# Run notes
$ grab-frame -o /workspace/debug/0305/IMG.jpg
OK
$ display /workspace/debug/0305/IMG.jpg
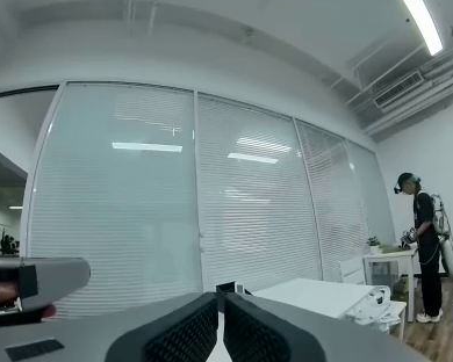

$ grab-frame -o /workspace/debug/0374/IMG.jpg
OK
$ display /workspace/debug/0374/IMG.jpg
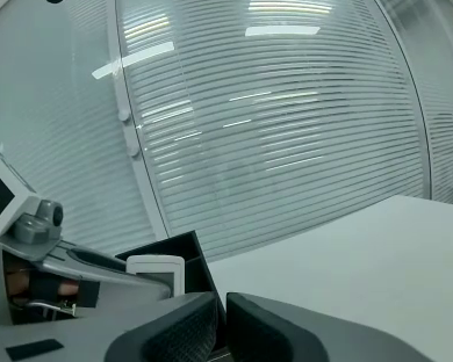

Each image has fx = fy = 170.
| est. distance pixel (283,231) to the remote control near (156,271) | 0.419 meters |
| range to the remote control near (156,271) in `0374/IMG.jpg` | 0.128 meters |
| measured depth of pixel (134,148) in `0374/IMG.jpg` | 0.418 meters |
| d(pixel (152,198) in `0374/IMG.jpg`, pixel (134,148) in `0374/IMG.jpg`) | 0.137 meters |
